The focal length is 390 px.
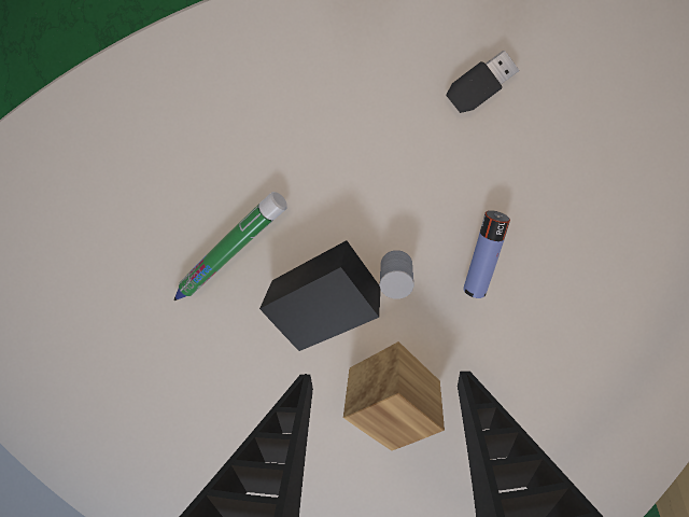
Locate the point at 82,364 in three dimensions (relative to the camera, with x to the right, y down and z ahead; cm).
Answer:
(-26.6, 10.6, 32.8)

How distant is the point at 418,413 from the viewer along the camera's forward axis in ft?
0.751

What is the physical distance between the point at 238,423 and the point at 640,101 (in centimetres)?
39.4

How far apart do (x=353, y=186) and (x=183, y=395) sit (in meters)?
0.252

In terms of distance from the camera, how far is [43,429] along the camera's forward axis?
0.451 metres

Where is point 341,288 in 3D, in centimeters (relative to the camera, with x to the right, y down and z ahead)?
(-0.1, 1.5, 20.6)

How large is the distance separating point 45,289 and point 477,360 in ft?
1.191

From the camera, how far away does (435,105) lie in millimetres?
178

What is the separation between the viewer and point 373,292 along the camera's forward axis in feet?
0.729

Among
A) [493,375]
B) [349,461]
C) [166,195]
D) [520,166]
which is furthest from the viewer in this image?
[349,461]

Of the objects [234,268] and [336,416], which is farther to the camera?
[336,416]

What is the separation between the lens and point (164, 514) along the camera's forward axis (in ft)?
1.792

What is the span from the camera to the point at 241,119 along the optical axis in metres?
0.192

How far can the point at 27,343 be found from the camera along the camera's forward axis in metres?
0.330

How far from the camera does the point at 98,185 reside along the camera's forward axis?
0.726 feet

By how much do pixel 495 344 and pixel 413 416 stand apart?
7.6 centimetres

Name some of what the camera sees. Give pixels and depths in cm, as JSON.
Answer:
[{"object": "block", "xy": [323, 297], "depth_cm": 21.0}, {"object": "plug", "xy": [481, 82], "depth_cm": 16.2}, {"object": "battery", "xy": [486, 253], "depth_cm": 20.2}, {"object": "marker", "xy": [233, 243], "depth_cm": 21.8}, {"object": "cylinder", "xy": [396, 275], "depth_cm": 20.6}]

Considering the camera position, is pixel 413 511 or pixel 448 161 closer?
pixel 448 161
